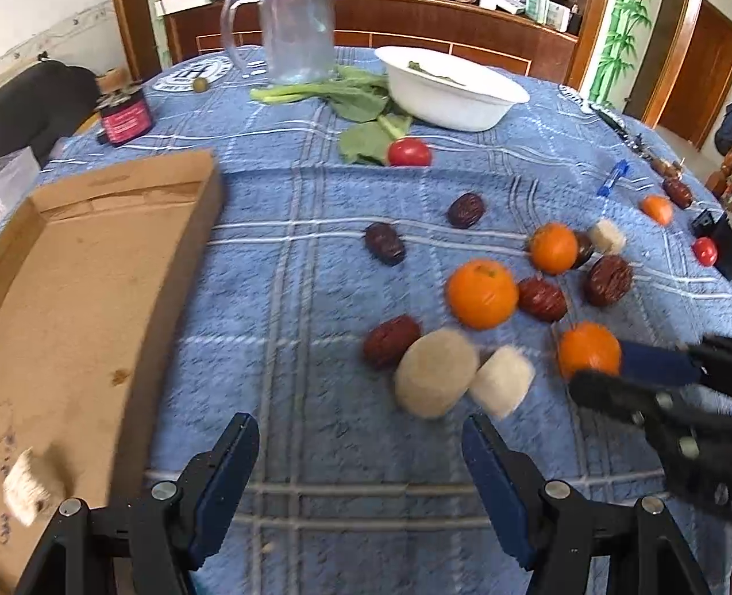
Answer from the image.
Distance (the white bowl at (449, 93), the tomato at (407, 152)) = 80 millimetres
distance from the cardboard tray at (75, 281) to the red jar at (124, 120) = 209 millimetres
the date at (390, 340) distance from viewpoint = 157 millimetres
the blue pen at (613, 179) observed depth = 284 millimetres
